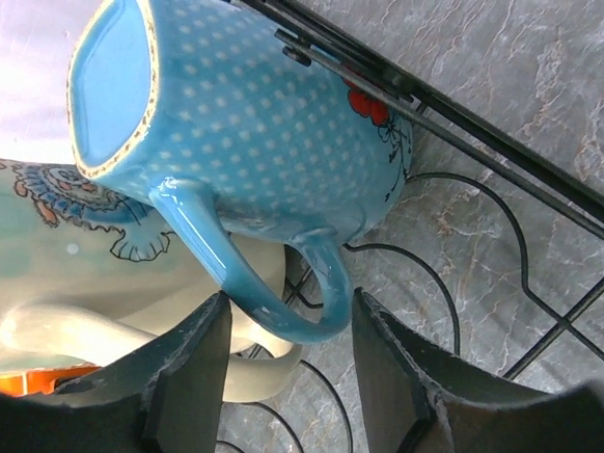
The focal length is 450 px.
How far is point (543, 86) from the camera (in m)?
0.17
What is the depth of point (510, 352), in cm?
17.6
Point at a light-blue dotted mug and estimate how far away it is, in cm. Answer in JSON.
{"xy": [228, 134], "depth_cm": 12.0}
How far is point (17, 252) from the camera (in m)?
0.14
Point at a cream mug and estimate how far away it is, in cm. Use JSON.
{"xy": [39, 274], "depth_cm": 14.5}
